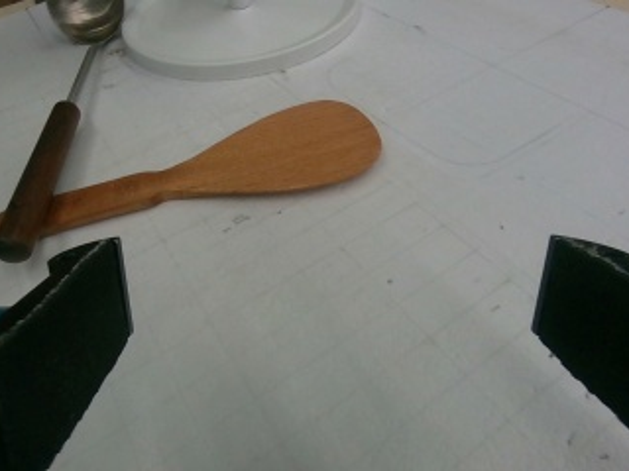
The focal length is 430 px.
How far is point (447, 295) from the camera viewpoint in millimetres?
189

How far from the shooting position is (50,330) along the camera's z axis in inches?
2.48

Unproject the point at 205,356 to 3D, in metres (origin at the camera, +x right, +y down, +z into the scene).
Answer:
(-0.046, 0.050, 0.175)

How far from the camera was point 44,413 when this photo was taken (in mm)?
61

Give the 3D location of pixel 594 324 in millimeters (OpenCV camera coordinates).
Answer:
(49, 16, 78)

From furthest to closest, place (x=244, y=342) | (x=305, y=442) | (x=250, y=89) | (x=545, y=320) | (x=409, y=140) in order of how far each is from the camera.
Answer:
(x=250, y=89), (x=409, y=140), (x=244, y=342), (x=305, y=442), (x=545, y=320)

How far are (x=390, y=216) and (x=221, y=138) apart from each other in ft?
0.399

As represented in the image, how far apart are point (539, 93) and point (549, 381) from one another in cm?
19.4

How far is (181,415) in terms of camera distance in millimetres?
160

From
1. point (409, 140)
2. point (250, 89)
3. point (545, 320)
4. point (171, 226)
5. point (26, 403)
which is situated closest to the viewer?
point (26, 403)

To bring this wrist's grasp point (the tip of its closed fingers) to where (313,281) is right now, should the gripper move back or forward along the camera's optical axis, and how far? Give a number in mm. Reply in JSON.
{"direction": "forward", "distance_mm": 84}

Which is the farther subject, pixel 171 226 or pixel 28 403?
pixel 171 226

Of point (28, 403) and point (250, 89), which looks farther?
point (250, 89)

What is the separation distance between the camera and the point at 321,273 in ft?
0.653

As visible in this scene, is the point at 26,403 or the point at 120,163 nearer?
the point at 26,403

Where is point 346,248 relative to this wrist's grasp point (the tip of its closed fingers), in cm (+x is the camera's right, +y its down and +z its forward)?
(1.4, 0.0, 9.5)

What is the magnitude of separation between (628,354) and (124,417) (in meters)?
0.160

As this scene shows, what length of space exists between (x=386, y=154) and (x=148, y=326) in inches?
6.24

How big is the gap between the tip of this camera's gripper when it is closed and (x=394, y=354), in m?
0.079

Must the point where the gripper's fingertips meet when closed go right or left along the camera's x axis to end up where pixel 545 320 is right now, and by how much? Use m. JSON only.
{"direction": "right", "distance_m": 0.046}

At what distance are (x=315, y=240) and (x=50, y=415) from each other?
156mm

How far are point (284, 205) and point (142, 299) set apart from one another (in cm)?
8.6

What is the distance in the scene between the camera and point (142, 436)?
0.511ft

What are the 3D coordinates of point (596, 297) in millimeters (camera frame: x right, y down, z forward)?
(48, 11, 77)

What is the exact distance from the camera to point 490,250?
0.668ft

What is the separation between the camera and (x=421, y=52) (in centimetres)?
32.1

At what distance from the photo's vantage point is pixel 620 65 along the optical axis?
294 millimetres
